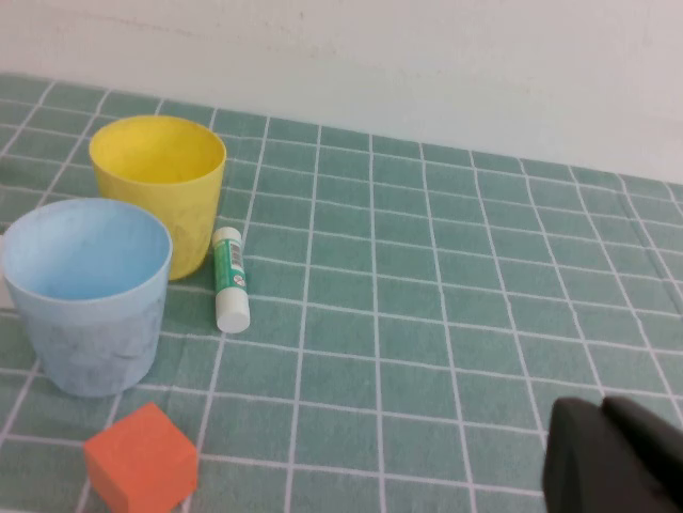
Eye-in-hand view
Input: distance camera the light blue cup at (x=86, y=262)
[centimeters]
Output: 36.0
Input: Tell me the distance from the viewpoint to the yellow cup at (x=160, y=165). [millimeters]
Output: 437
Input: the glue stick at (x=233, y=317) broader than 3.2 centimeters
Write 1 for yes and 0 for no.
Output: 0
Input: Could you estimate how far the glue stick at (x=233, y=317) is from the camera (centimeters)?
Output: 39.8
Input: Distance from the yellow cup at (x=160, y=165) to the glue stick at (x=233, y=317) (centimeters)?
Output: 12.1
